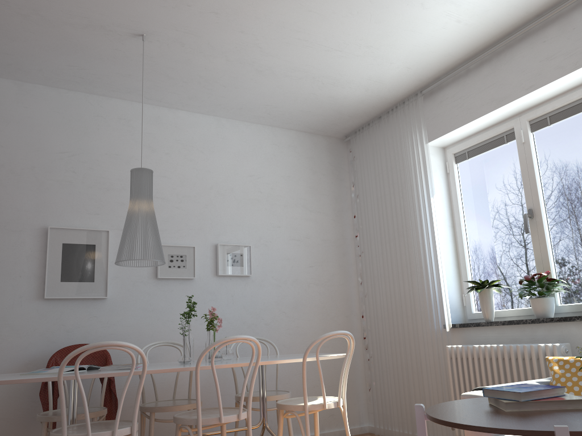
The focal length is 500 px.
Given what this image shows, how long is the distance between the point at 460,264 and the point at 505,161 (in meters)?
0.90

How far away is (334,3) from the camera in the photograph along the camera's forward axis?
3132 millimetres

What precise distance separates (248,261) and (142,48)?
1913 mm

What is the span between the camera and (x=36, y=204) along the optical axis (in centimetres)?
371

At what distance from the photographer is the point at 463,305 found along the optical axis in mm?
4110

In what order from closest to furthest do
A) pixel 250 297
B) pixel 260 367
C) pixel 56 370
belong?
pixel 56 370 < pixel 260 367 < pixel 250 297

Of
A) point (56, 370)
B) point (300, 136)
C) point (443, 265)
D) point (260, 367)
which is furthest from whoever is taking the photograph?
point (300, 136)

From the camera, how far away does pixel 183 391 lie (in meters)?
3.95

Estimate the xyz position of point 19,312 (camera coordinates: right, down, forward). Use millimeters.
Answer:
(-1892, 598, 3513)

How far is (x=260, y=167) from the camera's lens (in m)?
4.73

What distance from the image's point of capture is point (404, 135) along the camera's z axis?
14.4ft

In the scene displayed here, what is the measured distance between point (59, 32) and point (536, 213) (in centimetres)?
347

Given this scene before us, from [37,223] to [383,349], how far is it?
9.90 feet

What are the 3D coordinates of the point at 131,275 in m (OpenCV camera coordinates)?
(-1.25, 0.38, 3.94)

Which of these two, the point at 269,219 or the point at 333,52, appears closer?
the point at 333,52

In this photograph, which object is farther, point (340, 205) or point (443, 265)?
point (340, 205)

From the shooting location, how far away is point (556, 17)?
10.9 feet

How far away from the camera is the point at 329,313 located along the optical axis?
188 inches

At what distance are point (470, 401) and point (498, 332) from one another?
220cm

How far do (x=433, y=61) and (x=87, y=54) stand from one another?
2548 millimetres

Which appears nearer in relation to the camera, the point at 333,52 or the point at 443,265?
the point at 333,52

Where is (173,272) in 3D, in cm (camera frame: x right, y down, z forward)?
(-95, 37, 407)

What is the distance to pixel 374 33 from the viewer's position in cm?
347
